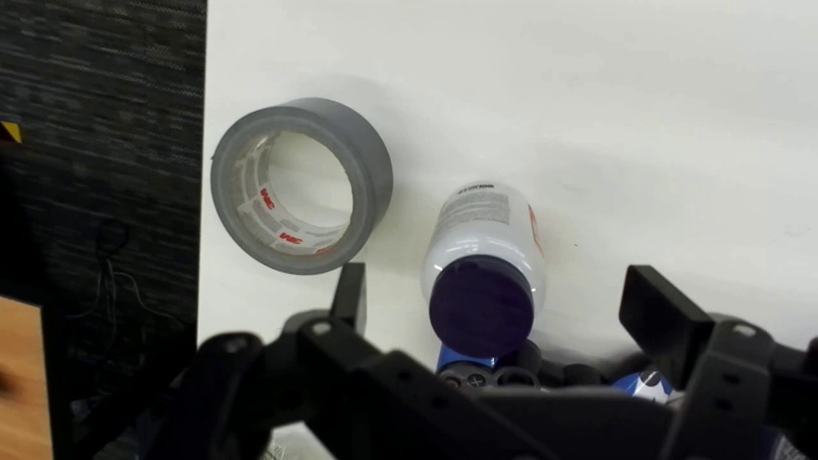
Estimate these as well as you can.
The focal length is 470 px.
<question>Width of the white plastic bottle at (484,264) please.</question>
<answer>That'd be about 0.058 m.</answer>
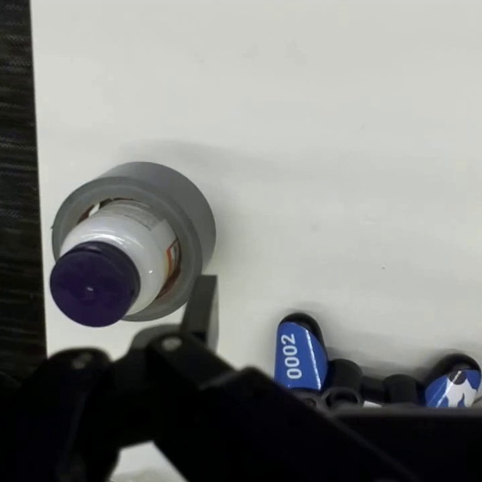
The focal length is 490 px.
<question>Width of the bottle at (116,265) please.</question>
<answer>That'd be about 0.080 m.</answer>
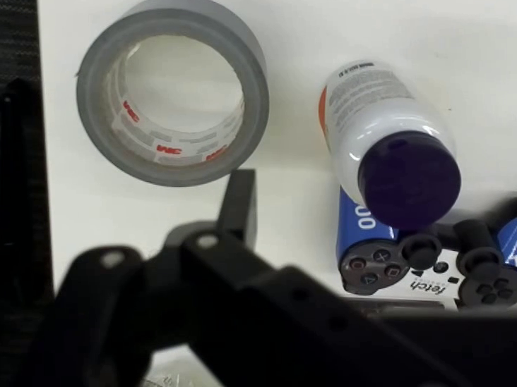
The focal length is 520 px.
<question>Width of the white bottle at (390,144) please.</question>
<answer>That'd be about 0.056 m.</answer>
